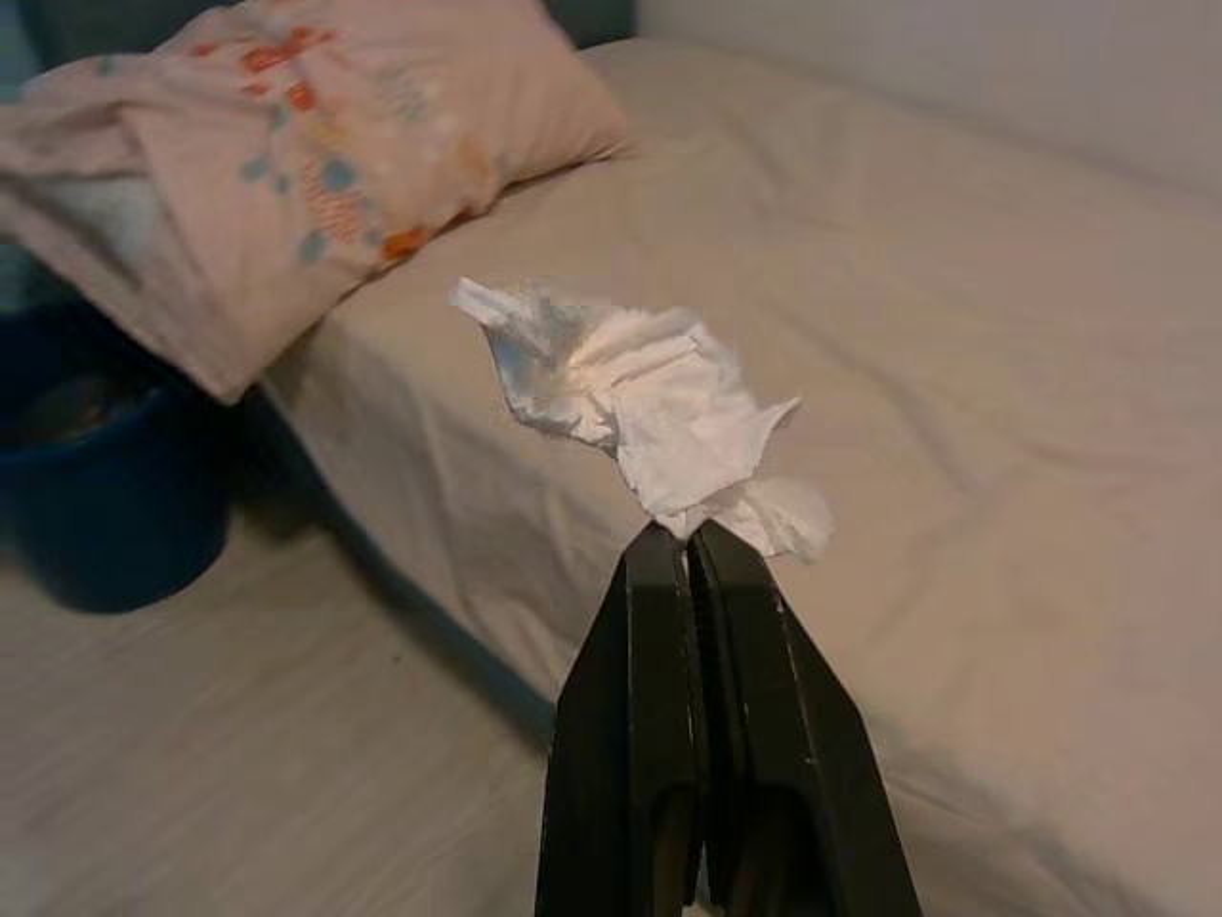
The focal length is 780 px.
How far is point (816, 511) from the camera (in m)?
0.126
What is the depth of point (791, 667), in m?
0.076
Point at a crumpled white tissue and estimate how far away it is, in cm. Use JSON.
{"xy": [642, 411], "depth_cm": 12.3}
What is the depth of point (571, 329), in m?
0.121
